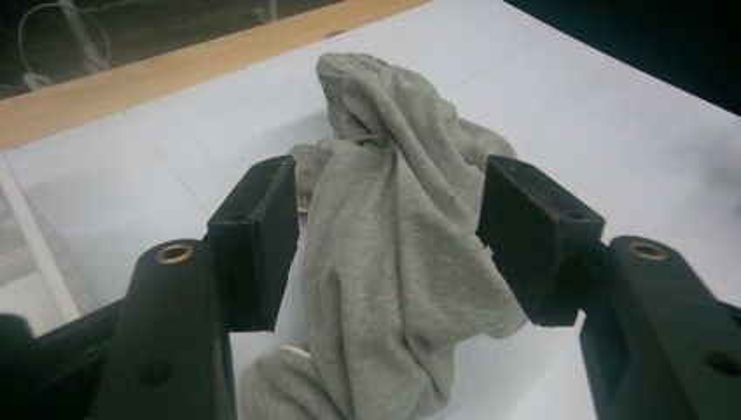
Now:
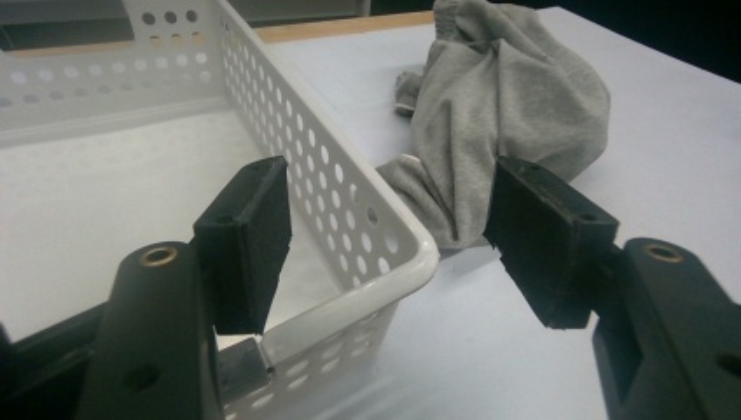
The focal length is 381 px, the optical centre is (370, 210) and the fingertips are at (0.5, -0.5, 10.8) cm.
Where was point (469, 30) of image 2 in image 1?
[361, 117]
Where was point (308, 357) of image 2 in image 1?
out of view
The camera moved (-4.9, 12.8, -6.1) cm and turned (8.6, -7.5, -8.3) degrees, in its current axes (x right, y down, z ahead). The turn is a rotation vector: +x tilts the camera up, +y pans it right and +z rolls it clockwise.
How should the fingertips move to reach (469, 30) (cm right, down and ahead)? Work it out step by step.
Match in image 1: (361, 117)
Lens distortion: small
With the camera's turn undone = (361, 117) rotated by (-8.6, 7.5, 8.3) degrees = (420, 179)
Disparity in y = 179 - 30 = 149 px
Pixels from centre = 179 - 210 = -31 px
Depth = (focal length × move down - pixels from centre × move ahead) / disparity = (381 × 12.8 - (-31) × (-6.1)) / 149 = (4876.8 - 189.1) / 149 = 4687.7 / 149 = 31.5 cm
Right of the camera = (x - centre x) × depth / focal length = (469 - 370) × 31.5 / 381 = 8.2 cm
Down from the camera = (y - centre y) × depth / focal length = (30 - 210) × 31.5 / 381 = -14.9 cm
From the fingertips = (right, down, depth) - fingertips = (8.2, -14.9, 31.5) - (0.5, -0.5, 10.8) = (7.7, -14.4, 20.7) cm
Between the fingers? no
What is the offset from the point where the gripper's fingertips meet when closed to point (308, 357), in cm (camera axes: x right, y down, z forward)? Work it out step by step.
Match in image 1: out of view, so can't triangulate
Depth by eye ≈ 14.3 cm
Right of the camera = (x - centre x) × depth / focal length = (308 - 370) × 14.3 / 381 = -2.3 cm
Down from the camera = (y - centre y) × depth / focal length = (357 - 210) × 14.3 / 381 = 5.5 cm
From the fingertips = (right, down, depth) - fingertips = (-2.3, 5.5, 14.3) - (0.5, -0.5, 10.8) = (-2.8, 6.0, 3.5) cm
Between the fingers? no
